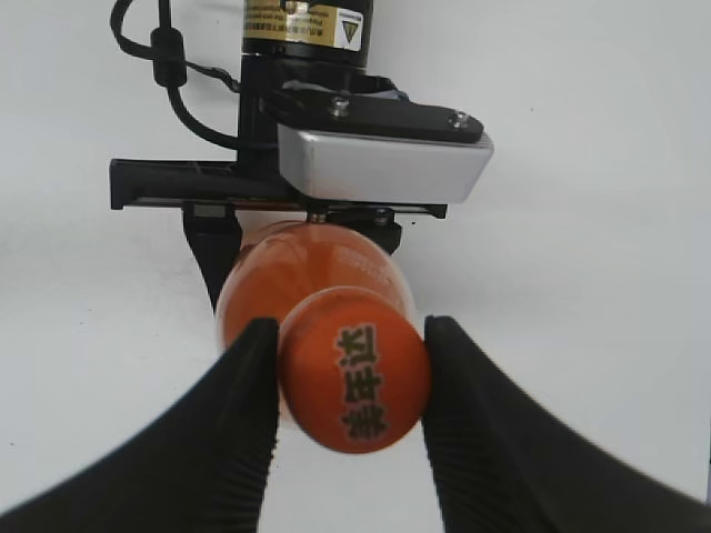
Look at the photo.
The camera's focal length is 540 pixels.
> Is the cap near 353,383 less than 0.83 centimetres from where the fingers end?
no
